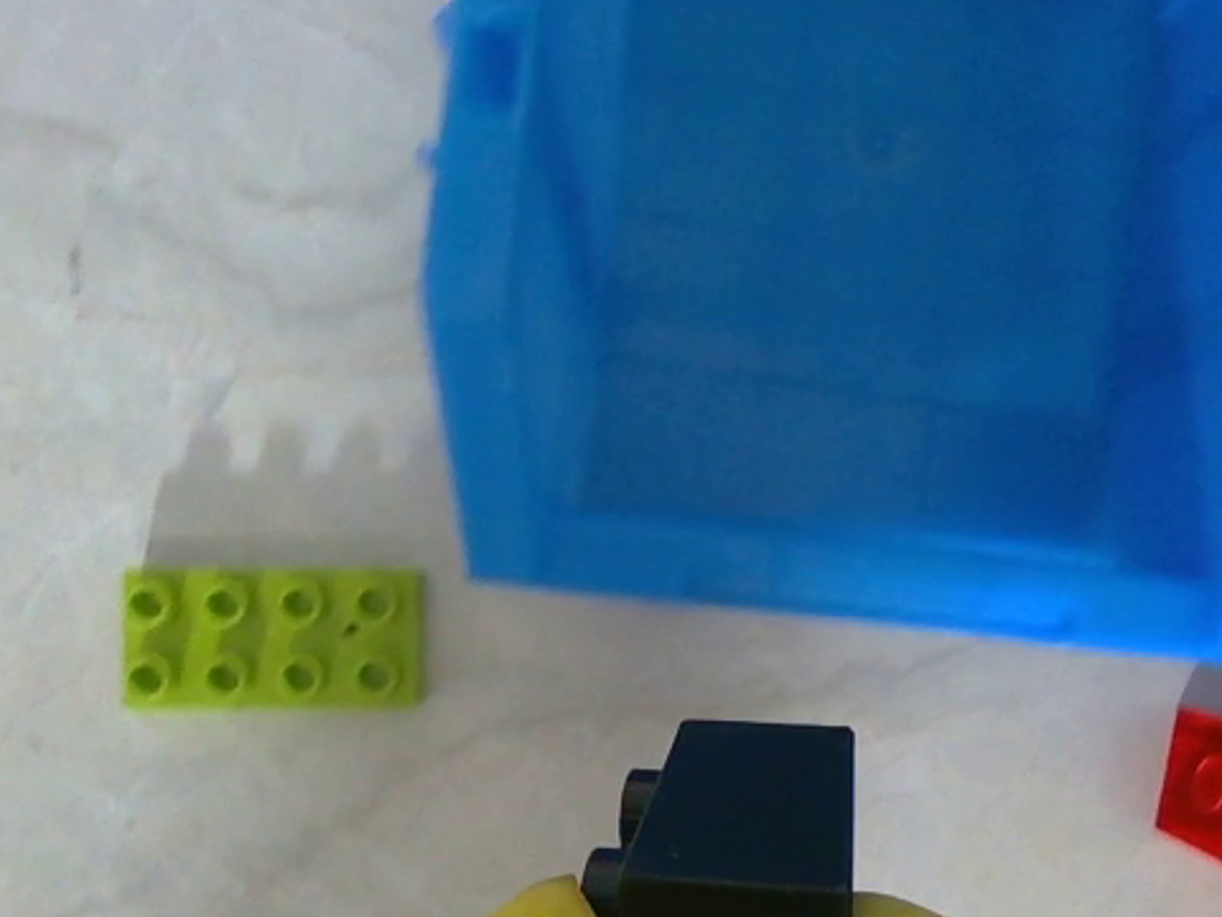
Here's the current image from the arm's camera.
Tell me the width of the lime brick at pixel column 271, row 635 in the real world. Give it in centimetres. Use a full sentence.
The true width of the lime brick at pixel column 271, row 635 is 3.0 centimetres.

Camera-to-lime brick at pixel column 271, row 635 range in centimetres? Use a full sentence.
From the lens, the lime brick at pixel column 271, row 635 is about 22.0 centimetres away.

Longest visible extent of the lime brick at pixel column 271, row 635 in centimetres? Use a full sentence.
From one end to the other, the lime brick at pixel column 271, row 635 is roughly 6.5 centimetres.

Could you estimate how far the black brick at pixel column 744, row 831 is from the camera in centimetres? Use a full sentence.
By my estimate, the black brick at pixel column 744, row 831 is 8.8 centimetres from the camera.

